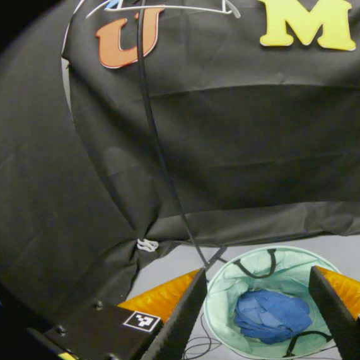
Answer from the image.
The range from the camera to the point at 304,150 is 0.64 metres.
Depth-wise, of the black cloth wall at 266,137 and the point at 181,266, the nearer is the black cloth wall at 266,137.
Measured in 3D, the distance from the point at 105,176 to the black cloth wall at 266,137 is 0.74 metres.
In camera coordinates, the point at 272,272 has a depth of 0.40 metres.
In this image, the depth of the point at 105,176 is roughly 0.93 metres.
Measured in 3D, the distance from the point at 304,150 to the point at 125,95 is 0.73 metres.
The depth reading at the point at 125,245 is 1.08 metres.
